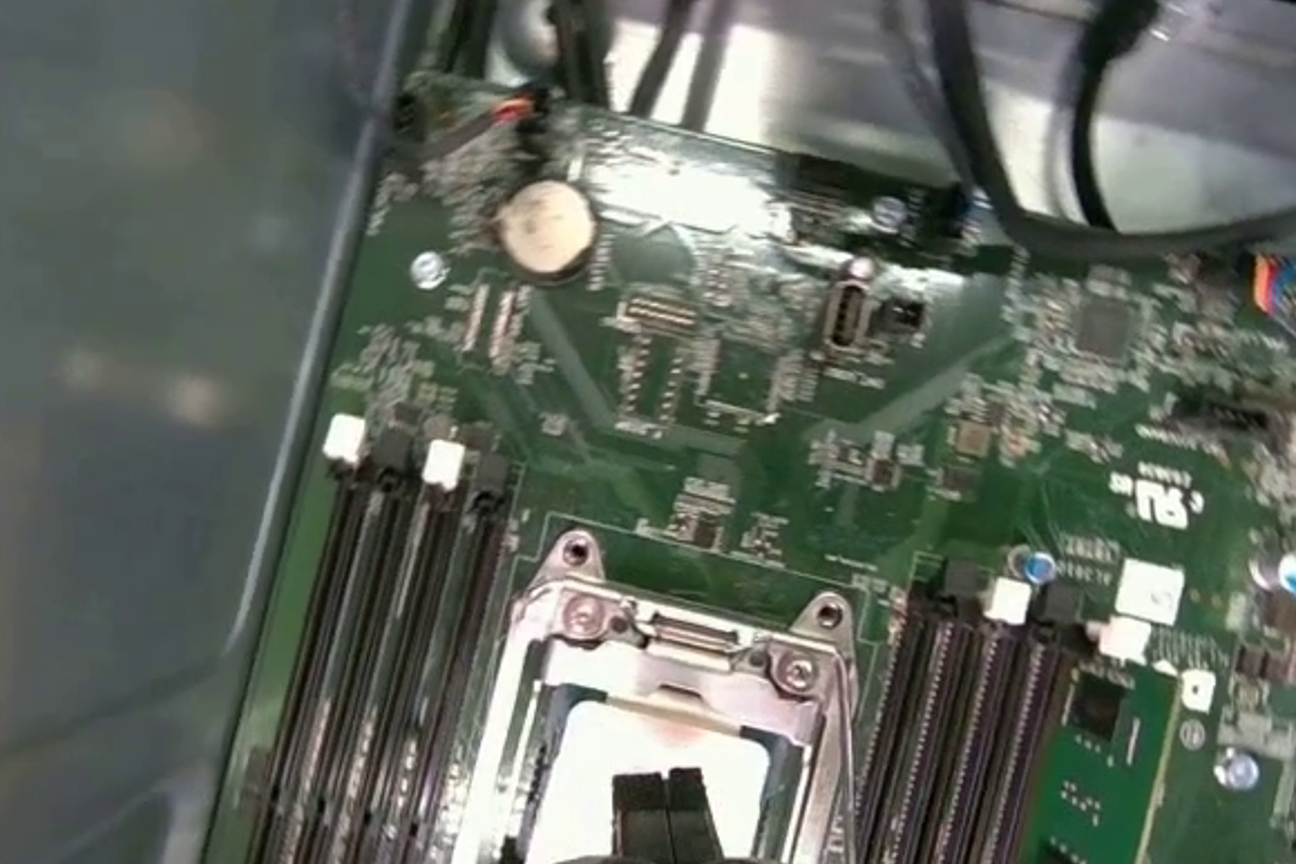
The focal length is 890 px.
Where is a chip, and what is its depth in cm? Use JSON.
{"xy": [1098, 699], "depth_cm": 17.2}
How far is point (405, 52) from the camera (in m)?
0.195
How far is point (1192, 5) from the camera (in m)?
0.203
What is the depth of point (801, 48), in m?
0.209
